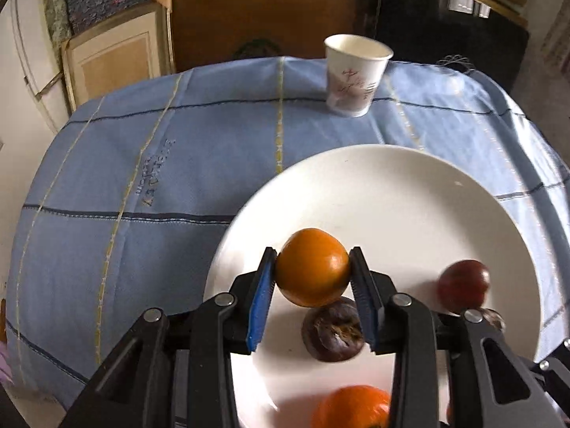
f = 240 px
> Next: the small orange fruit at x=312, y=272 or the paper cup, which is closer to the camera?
the small orange fruit
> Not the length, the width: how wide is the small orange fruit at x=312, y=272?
3.4 centimeters
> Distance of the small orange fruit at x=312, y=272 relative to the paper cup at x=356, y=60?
20.3 centimeters
